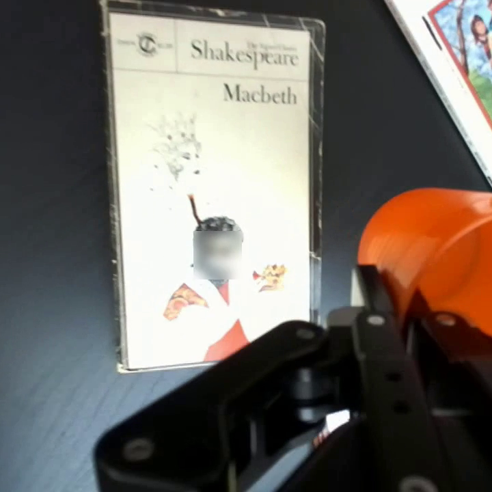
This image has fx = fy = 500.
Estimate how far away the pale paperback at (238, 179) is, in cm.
25.4
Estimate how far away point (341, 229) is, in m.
0.294
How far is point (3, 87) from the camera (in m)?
0.231
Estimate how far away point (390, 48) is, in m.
0.288
